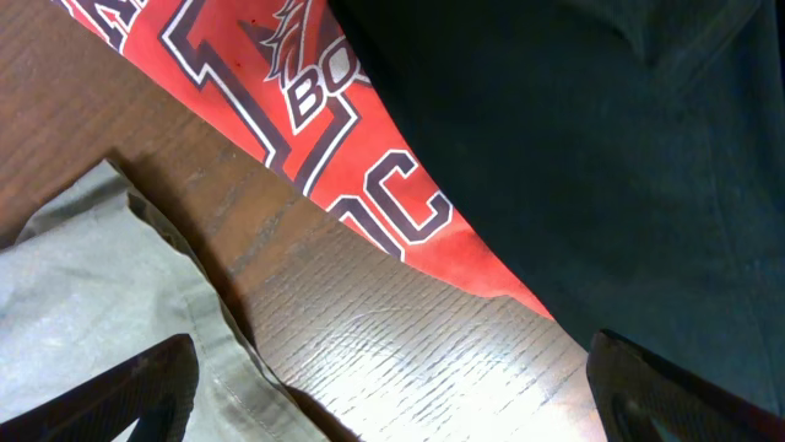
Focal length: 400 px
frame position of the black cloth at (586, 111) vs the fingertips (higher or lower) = higher
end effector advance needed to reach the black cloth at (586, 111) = 13.3 cm
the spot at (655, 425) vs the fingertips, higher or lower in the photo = lower
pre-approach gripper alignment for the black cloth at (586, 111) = right: 9.9 cm and up: 3.8 cm
